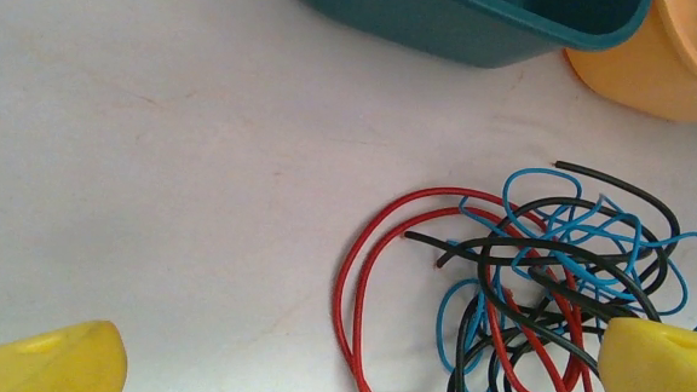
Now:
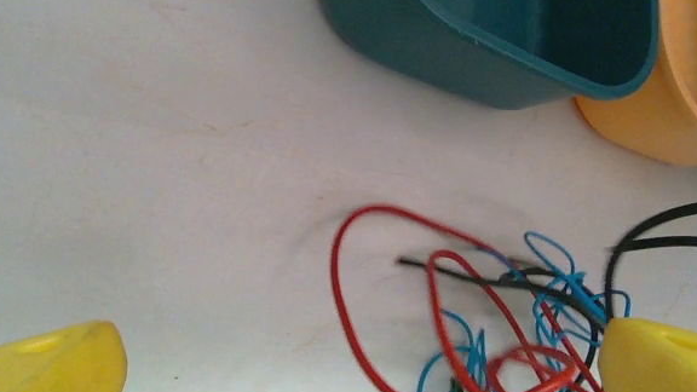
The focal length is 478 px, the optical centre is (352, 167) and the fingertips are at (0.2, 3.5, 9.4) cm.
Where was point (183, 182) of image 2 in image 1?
[119, 162]
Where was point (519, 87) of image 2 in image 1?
[501, 42]
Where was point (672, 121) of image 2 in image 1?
[671, 73]
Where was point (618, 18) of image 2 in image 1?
out of view
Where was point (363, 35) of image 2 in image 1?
out of view
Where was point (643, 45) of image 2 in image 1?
out of view
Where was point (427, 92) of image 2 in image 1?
[400, 53]
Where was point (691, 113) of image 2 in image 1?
[692, 63]
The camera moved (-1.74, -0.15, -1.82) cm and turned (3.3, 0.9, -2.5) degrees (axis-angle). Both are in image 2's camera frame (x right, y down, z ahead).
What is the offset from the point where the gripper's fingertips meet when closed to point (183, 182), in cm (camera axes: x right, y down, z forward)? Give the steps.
In image 1: (119, 162)
Lens distortion: small
With the camera's turn undone = (119, 162) rotated by (-3.3, -0.9, 2.5) degrees = (109, 179)
Parallax in x = 109 − 183 = -74 px
Pixels from centre = 109 − 352 = -243 px
Depth = (focal length × move right − pixels from centre × move ahead) ÷ parallax = (478 × (-1.74) − (-243) × (-1.82)) ÷ (-74) = (-831.72 − 442.26) ÷ (-74) = -1273.98 ÷ (-74) = 17.2 cm
Right of the camera = (x − centre x) × depth ÷ focal length = (183 − 352) × 17.2 ÷ 478 = -6.1 cm
Down from the camera = (y − centre y) × depth ÷ focal length = (182 − 167) × 17.2 ÷ 478 = 0.5 cm
From the fingertips = (right, down, depth) − fingertips = (-6.1, 0.5, 17.2) − (0.2, 3.5, 9.4) = (-6.3, -3.0, 7.8) cm
Between the fingers? no
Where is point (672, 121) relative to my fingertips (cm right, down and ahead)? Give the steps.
In image 1: (671, 73)
Lens distortion: small
With the camera's turn undone = (671, 73) rotated by (-3.3, -0.9, 2.5) degrees = (661, 116)
Parallax in x = 661 − 672 = -11 px
Pixels from centre = 661 − 352 = 309 px
Depth = (focal length × move right − pixels from centre × move ahead) ÷ parallax = (478 × (-1.74) − 309 × (-1.82)) ÷ (-11) = (-831.72 − (-562.38)) ÷ (-11) = -269.34 ÷ (-11) = 24.5 cm
Right of the camera ≈ 16.6 cm
Down from the camera ≈ -2.4 cm
From the fingertips = (right, down, depth) − fingertips = (16.6, -2.4, 24.5) − (0.2, 3.5, 9.4) = (16.4, -5.9, 15.1) cm
Between the fingers? no
